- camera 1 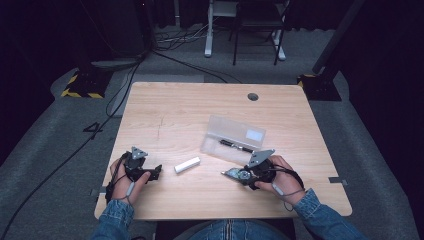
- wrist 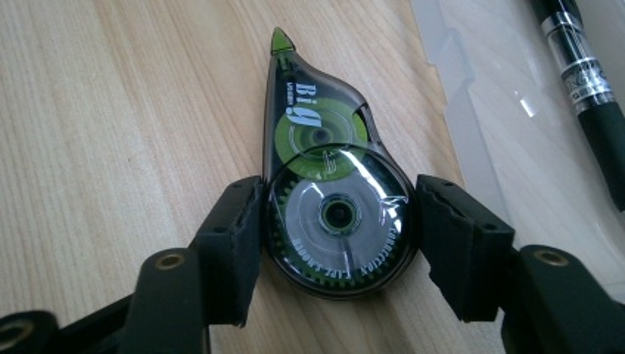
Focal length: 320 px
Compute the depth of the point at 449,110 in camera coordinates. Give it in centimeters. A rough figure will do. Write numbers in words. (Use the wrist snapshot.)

Thirteen centimetres.

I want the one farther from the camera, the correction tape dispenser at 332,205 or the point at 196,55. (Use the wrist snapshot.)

The point at 196,55.

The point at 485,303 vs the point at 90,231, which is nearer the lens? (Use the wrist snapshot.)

The point at 485,303.

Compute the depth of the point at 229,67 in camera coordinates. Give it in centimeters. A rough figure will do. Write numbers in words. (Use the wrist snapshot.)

Thirteen centimetres.

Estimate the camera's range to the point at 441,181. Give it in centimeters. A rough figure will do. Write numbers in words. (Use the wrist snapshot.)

Nine centimetres.

